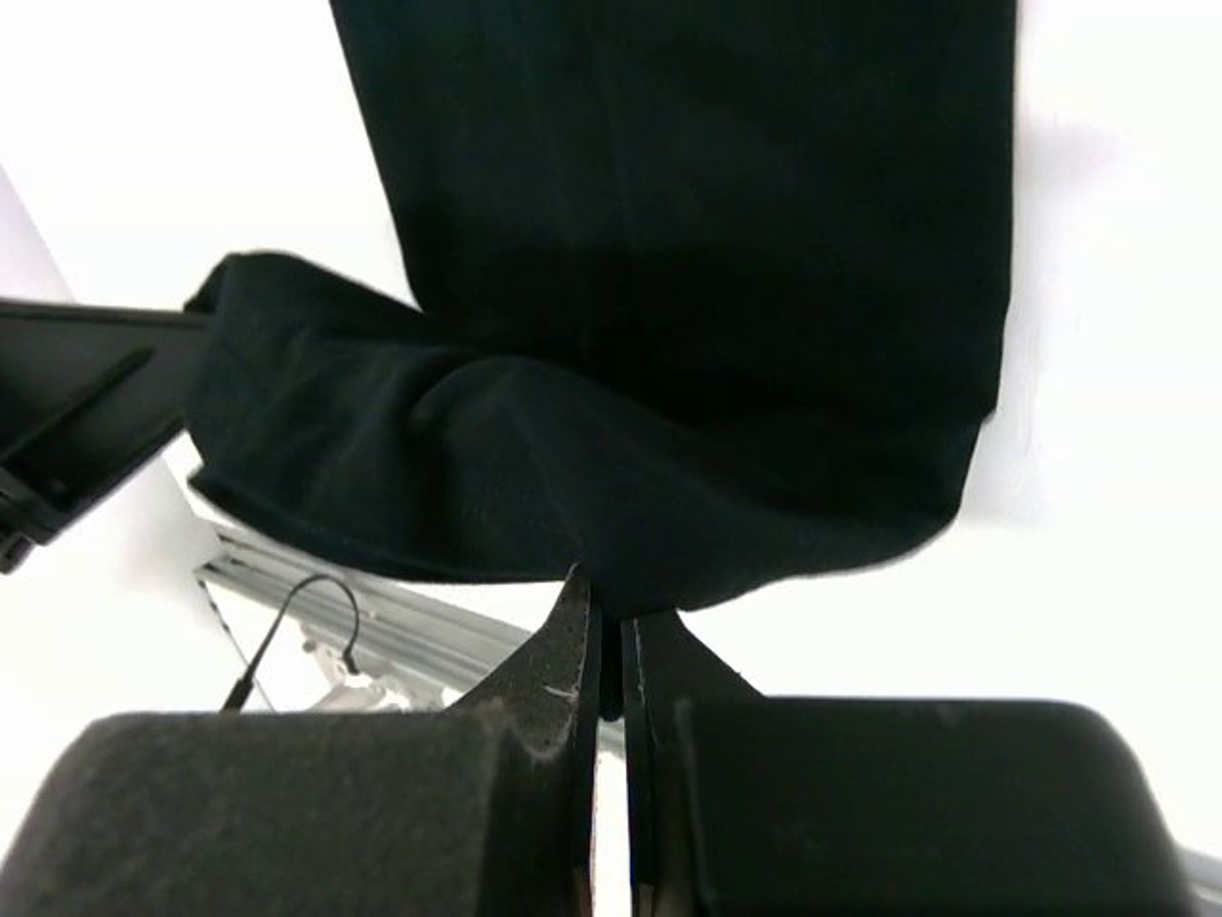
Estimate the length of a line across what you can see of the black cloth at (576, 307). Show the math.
Physical size ≈ 23.8 cm
Opposite edges: (191, 307), (1005, 307)
Size in pixels = 1005 - 191 = 814 px
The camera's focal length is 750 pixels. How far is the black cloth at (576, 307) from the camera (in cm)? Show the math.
Depth = focal length · physical size / size in pixels = 750 · 23.8 / 814 = 21.9 cm
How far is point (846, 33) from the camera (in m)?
0.18
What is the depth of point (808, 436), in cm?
22.5
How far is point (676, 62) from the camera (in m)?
0.20
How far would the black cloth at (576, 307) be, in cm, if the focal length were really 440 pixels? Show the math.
Depth = focal length · physical size / size in pixels = 440 · 23.8 / 814 = 12.9 cm
